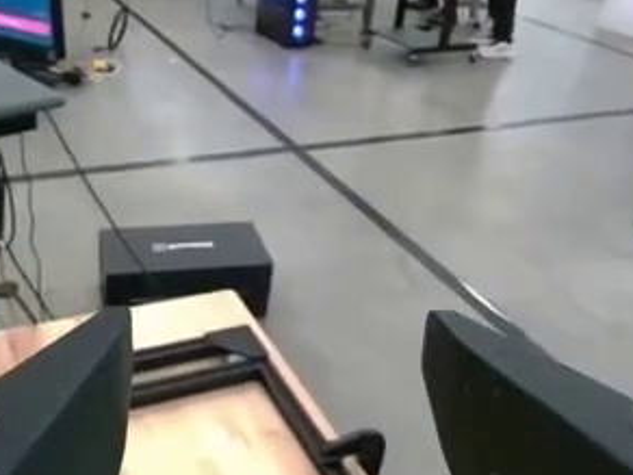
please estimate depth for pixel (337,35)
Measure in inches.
216.9
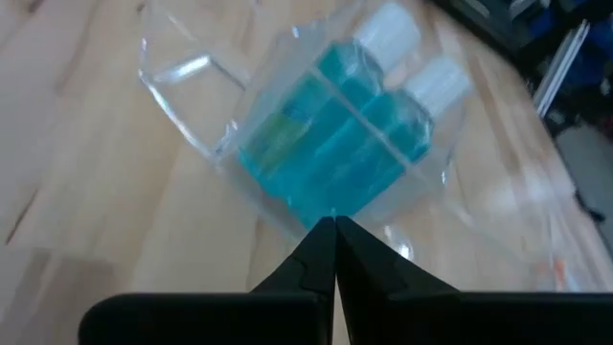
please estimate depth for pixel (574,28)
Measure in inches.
19.7
